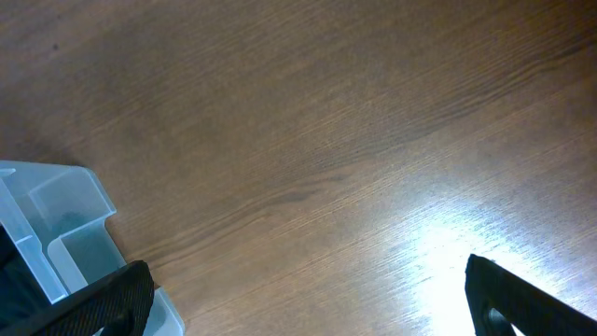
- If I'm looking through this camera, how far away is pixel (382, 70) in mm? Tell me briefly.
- Pixel (382, 70) sits about 346mm away.
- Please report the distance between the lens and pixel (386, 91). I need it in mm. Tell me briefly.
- Roughly 346mm from the viewpoint.
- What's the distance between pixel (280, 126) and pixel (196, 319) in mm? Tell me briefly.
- Around 249mm.
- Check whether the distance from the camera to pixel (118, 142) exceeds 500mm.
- Nope
